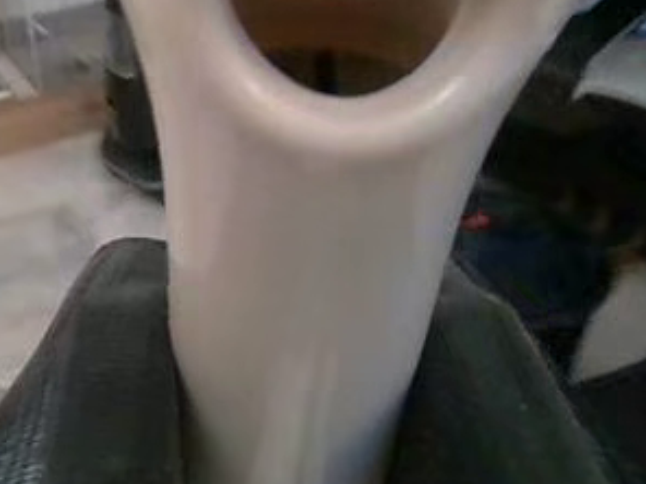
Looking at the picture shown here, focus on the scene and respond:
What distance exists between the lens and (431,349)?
8.0 centimetres

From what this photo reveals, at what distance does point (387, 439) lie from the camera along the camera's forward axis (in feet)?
0.26

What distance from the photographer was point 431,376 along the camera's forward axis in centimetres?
7.7

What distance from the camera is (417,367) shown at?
0.08 meters

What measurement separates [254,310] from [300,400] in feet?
0.03

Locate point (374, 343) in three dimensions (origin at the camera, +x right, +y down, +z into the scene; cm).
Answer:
(0.4, 0.8, 6.9)

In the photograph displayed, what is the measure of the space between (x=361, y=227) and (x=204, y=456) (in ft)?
0.09

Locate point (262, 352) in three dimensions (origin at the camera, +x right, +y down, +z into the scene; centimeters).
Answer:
(-0.5, 0.8, 6.8)

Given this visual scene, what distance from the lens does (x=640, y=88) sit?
989 millimetres

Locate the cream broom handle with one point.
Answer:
[341, 129]

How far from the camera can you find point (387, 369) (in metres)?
0.07

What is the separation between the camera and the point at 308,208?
0.196ft

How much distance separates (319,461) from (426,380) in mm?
11

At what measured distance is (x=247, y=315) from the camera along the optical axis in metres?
0.07
